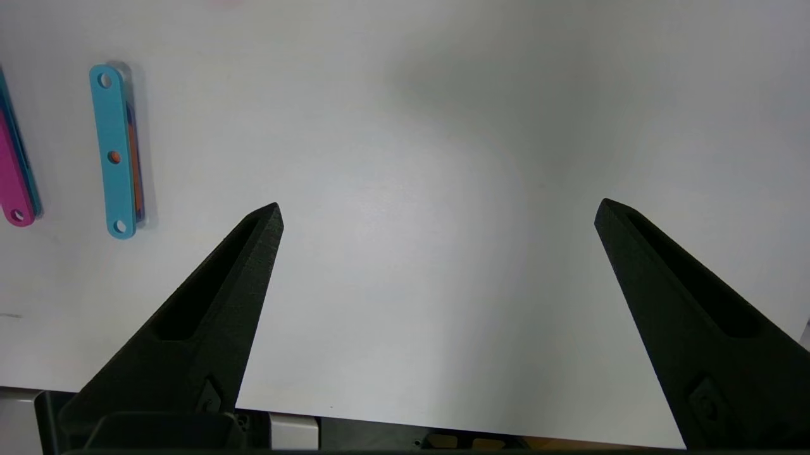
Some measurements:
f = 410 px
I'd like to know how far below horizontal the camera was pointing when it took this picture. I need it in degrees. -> 74°
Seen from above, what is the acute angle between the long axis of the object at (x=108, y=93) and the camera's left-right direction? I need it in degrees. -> 84°
